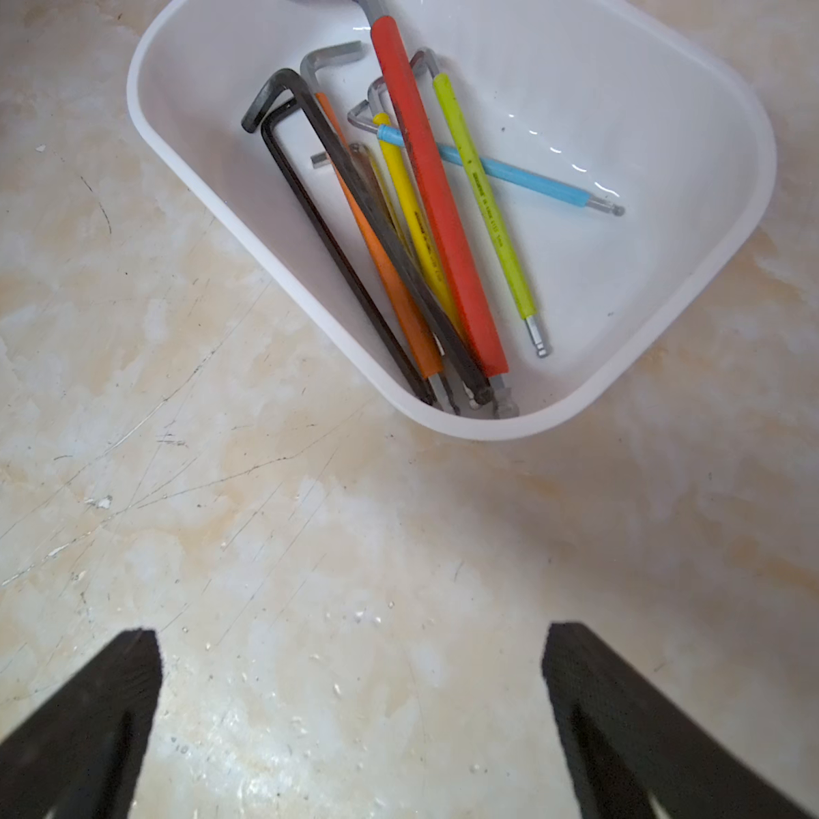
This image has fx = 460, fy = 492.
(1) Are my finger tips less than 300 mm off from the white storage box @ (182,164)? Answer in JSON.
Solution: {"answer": true}
